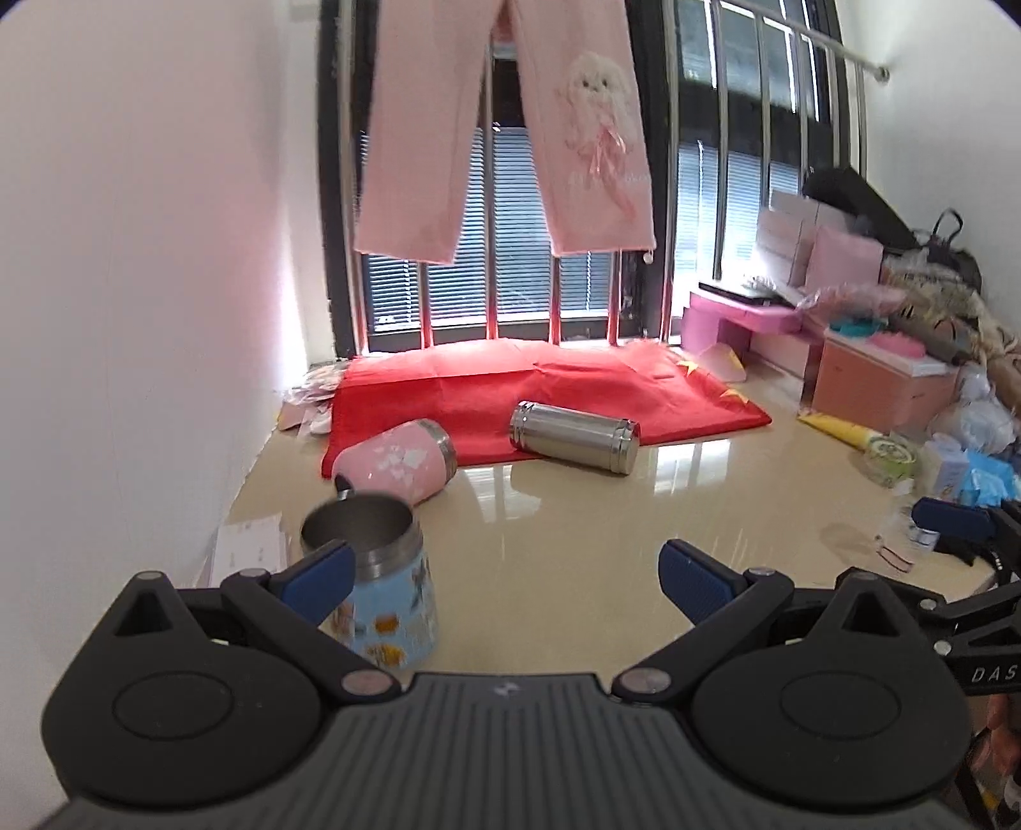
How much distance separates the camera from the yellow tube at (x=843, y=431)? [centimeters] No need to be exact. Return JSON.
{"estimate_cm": 60}

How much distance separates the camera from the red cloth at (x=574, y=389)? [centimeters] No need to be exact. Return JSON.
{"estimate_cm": 73}

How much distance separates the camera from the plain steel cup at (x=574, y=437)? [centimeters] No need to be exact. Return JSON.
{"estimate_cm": 55}

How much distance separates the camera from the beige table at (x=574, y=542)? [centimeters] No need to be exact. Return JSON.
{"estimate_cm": 45}

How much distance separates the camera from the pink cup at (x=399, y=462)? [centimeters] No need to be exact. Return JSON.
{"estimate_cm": 46}

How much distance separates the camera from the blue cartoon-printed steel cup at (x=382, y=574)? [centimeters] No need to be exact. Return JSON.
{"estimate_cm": 26}

